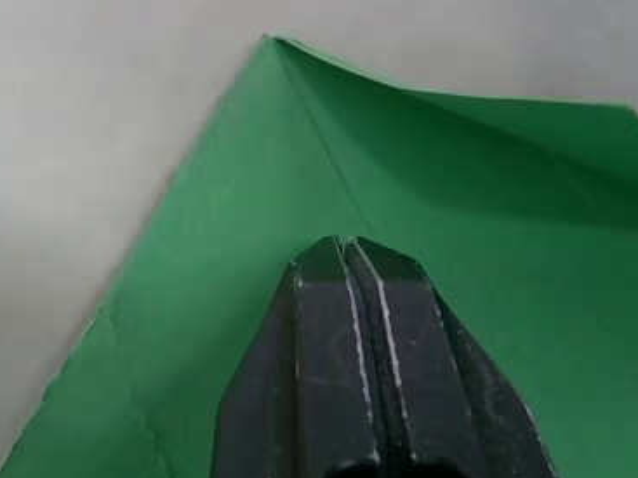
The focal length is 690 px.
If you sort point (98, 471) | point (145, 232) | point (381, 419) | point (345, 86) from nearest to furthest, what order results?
point (381, 419) → point (98, 471) → point (145, 232) → point (345, 86)

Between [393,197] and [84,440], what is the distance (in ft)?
0.20

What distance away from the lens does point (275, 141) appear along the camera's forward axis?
4.50 inches

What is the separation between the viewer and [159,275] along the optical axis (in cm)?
10.0

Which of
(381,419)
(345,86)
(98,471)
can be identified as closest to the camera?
(381,419)

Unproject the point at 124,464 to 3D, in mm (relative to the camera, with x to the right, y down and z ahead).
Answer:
(-24, 27, 83)

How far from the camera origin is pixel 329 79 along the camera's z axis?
12.4 cm

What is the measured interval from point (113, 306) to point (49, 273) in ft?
0.04

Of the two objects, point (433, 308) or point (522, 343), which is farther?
point (522, 343)

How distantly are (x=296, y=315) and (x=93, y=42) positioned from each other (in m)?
0.08

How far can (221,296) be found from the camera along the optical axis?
0.321 ft

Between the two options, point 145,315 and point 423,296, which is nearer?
point 423,296

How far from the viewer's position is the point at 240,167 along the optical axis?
0.11 metres

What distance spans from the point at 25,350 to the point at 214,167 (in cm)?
4.0

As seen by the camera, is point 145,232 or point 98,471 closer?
point 98,471

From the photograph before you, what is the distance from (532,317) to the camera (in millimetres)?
111

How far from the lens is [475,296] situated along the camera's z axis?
4.33 inches

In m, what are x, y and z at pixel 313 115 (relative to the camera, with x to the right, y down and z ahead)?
(-0.001, -0.021, 0.119)

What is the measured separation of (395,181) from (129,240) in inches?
1.78

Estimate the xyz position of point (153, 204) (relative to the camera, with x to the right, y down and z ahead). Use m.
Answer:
(-0.027, -0.006, 0.109)

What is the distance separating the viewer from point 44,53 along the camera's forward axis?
124 mm

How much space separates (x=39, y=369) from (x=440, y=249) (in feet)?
0.21

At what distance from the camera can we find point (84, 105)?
119mm
